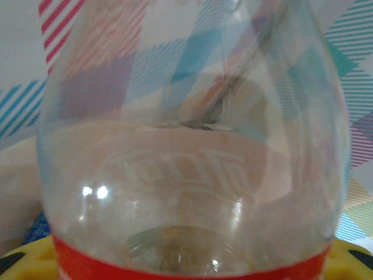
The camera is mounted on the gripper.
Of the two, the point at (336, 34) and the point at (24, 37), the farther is the point at (336, 34).
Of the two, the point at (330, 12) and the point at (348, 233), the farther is the point at (348, 233).
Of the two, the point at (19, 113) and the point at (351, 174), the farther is the point at (351, 174).
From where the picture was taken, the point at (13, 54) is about 143mm away.
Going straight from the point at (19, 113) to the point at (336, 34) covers 521mm.
